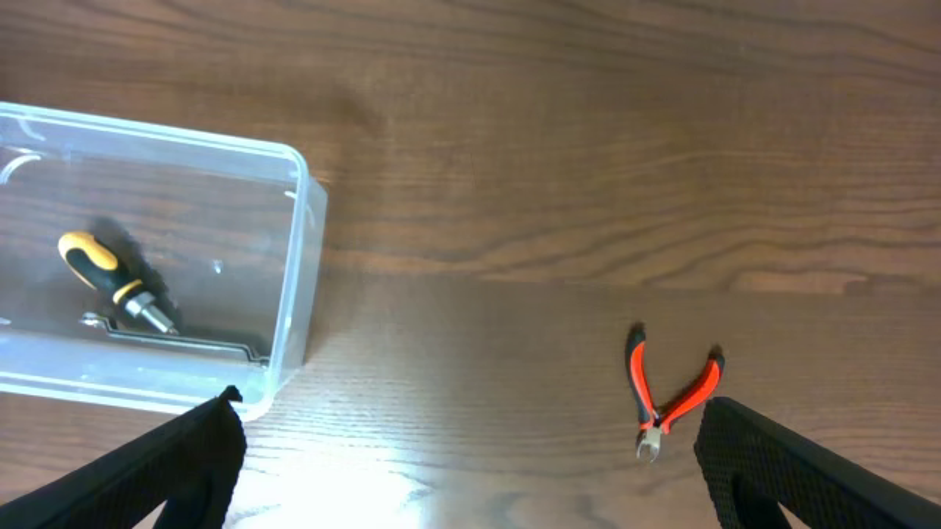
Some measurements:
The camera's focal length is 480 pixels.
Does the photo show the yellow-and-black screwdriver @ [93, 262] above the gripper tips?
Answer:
Yes.
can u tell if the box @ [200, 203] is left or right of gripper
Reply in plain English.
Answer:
Horizontally, the box @ [200, 203] is offset from the gripper to the left.
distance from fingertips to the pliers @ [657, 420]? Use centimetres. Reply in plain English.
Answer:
Measured from the fingertips, the pliers @ [657, 420] is 36.6 centimetres away.
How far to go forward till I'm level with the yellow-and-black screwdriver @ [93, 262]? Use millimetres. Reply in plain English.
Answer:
In the pointing direction, the distance still to close between the jaws and the yellow-and-black screwdriver @ [93, 262] is 265 millimetres.
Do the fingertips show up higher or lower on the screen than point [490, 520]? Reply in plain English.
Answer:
In the photo, the fingertips appear higher than point [490, 520].
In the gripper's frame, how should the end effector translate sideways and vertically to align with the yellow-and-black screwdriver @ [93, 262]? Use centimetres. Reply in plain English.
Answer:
Aligning the claw with the yellow-and-black screwdriver @ [93, 262] in the gripper's own frame takes 29.6 centimetres to the left and 8.4 centimetres down.
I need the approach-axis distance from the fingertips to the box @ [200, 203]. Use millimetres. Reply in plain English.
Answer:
The forward distance from the fingertips along the tool axis to the box @ [200, 203] is 323 millimetres.
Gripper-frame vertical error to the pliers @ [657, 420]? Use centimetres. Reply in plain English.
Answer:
The TCP, moving up or down in the end effector's frame to center on the pliers @ [657, 420], needs to go 22.1 centimetres down.
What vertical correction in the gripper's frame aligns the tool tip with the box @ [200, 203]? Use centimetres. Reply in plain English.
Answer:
The TCP, moving up or down in gripper coordinates to center on the box @ [200, 203], needs to go 5.4 centimetres down.
